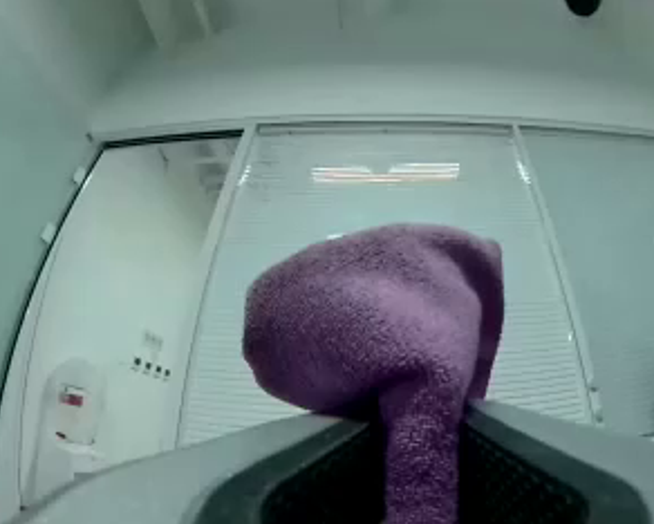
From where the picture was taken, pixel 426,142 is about 140 cm away.
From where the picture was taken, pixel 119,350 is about 192 cm away.
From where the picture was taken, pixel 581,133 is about 128 cm away.
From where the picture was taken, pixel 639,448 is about 5 cm away.
